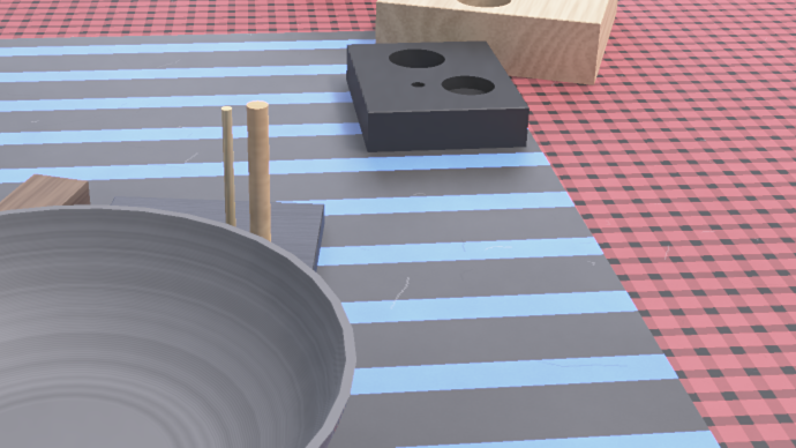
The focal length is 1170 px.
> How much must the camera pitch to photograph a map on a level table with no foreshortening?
Approximately 62 degrees
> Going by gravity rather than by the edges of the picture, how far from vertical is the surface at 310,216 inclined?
Approximately 90 degrees
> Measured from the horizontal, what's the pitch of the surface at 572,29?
Approximately 90 degrees
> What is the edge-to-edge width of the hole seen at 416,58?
Approximately 31mm
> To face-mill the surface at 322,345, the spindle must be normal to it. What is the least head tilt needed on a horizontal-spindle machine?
Approximately 28 degrees
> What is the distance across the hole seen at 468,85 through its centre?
Approximately 28mm
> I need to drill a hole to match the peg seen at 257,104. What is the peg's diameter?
Approximately 8mm
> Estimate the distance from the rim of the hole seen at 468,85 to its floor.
Approximately 7mm
